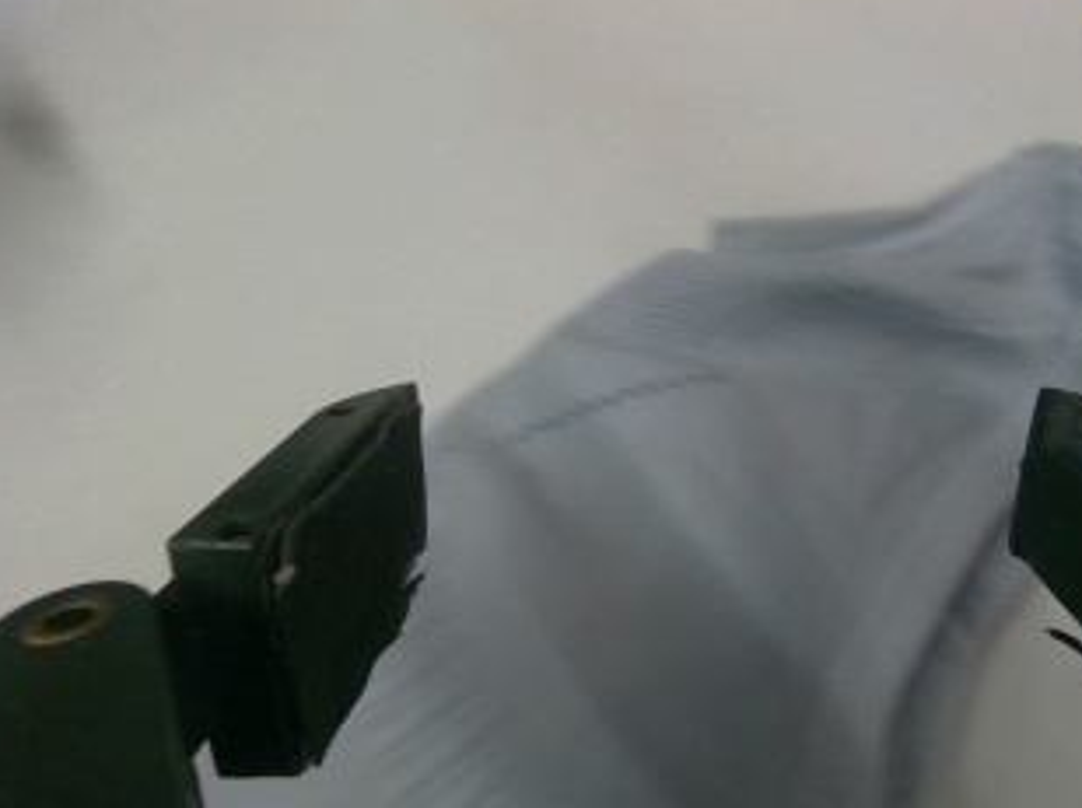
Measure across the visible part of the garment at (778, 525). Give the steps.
Physical span ≈ 13.3 cm
Edge pixels: (522, 362), (974, 650)
Span in pixels = √((974 - 522)² + (650 - 362)²) = 536 px
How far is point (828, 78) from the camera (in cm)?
25.5
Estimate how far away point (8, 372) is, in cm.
24.0
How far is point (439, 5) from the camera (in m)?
0.30
